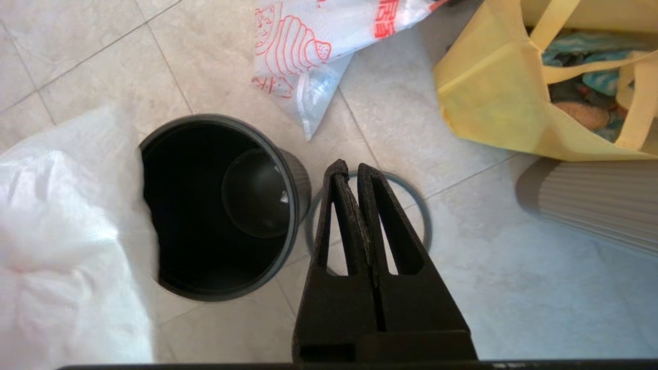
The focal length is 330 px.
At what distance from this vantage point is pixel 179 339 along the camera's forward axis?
2.504 ft

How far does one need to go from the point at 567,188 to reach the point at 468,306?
0.321 metres

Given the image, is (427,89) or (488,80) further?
(427,89)

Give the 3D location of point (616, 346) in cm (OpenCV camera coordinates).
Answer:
(57.0, 31.6, 64.4)

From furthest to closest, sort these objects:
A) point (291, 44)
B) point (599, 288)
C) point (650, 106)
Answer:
point (599, 288)
point (291, 44)
point (650, 106)

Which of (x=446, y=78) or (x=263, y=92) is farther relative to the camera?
(x=263, y=92)

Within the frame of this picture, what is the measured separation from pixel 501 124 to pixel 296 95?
0.363 metres

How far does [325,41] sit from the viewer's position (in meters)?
0.476

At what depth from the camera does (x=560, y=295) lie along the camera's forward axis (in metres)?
0.652

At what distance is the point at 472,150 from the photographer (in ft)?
2.149

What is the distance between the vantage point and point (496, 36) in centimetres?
39.0

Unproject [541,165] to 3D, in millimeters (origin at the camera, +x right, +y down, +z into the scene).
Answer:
(390, -39, 599)

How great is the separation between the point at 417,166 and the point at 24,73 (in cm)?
91.0

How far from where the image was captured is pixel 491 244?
663mm

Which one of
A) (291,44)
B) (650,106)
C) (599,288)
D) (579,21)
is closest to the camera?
(650,106)

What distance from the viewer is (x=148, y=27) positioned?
71.7 centimetres

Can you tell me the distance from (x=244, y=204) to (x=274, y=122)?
187mm

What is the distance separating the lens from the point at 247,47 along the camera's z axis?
2.276ft

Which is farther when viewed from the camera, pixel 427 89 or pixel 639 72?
pixel 427 89

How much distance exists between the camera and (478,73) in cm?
47.9

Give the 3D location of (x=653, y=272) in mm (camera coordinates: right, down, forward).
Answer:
(625, 166, 627)

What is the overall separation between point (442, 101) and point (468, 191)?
18.8 cm

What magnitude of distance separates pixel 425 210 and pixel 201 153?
1.468ft
